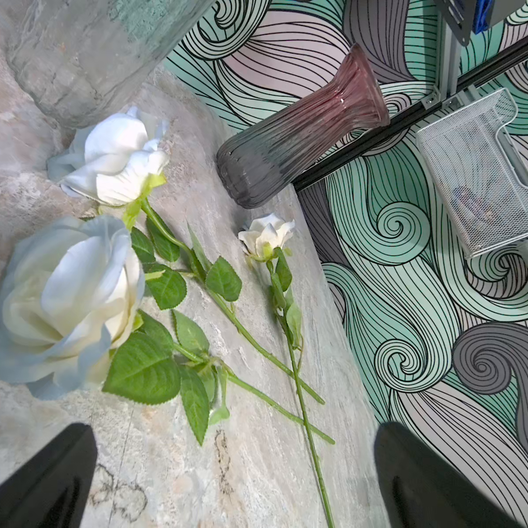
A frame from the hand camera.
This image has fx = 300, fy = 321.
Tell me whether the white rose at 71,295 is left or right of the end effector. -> Left.
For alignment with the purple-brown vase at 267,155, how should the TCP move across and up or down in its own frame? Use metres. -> 0.046 m right, 0.036 m up.
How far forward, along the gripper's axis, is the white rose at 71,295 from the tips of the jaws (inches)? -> Approx. 1.8 in.
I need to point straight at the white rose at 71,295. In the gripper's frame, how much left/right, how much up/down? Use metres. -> 0.070 m left, 0.021 m up.
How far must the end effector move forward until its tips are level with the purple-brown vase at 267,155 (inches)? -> Approx. 14.4 in.
